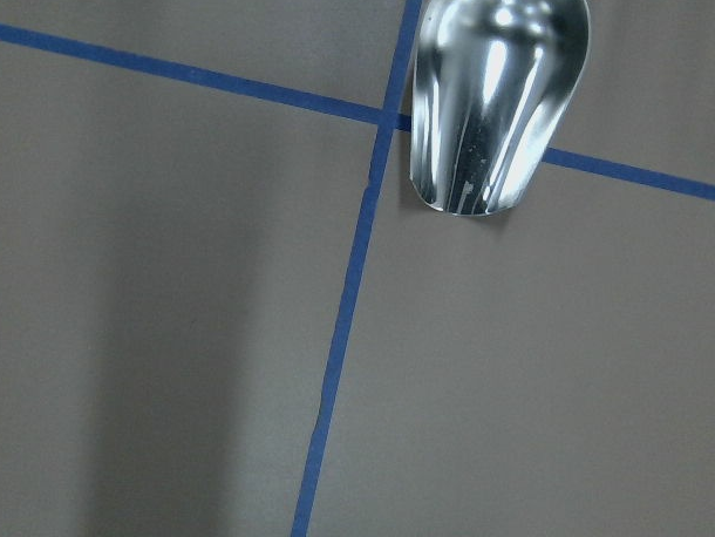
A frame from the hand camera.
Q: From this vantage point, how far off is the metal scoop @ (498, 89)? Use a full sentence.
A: From the look of it, the metal scoop @ (498, 89) is 12 inches from the camera.
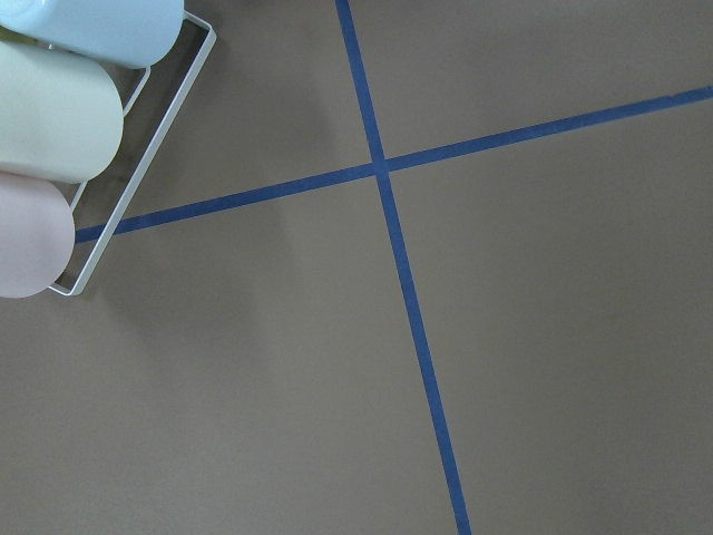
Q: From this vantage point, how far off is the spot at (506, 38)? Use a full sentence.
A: From the look of it, the spot at (506, 38) is 16 inches from the camera.
